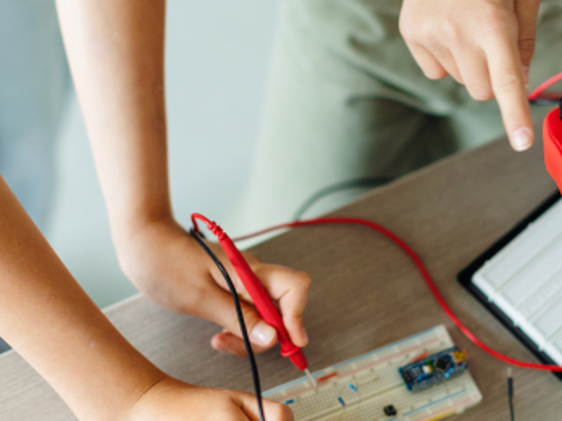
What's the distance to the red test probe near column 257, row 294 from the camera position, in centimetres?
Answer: 52.0
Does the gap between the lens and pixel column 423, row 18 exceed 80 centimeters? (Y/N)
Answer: N
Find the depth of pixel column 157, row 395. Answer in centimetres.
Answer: 49.3
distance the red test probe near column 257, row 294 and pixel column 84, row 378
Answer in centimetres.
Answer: 11.0
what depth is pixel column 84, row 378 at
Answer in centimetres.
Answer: 48.8
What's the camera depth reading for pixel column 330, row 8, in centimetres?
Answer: 71.2
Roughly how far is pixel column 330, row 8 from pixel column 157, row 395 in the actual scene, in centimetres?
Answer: 36.3
